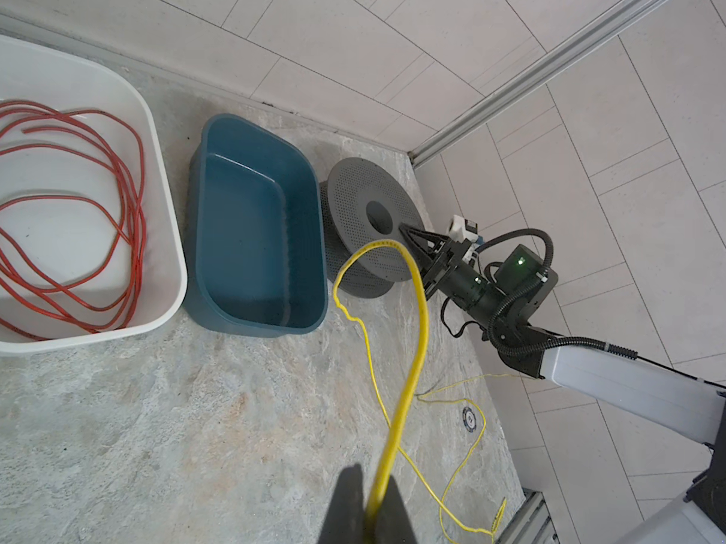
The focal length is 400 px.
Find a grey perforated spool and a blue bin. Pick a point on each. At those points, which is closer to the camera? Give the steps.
Grey perforated spool: pixel (371, 205), depth ≈ 62.5 cm
Blue bin: pixel (255, 239), depth ≈ 51.5 cm
Comparison: 51.5 < 62.5
Answer: blue bin
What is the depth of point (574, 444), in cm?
77.4
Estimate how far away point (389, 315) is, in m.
0.664
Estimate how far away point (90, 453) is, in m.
0.322
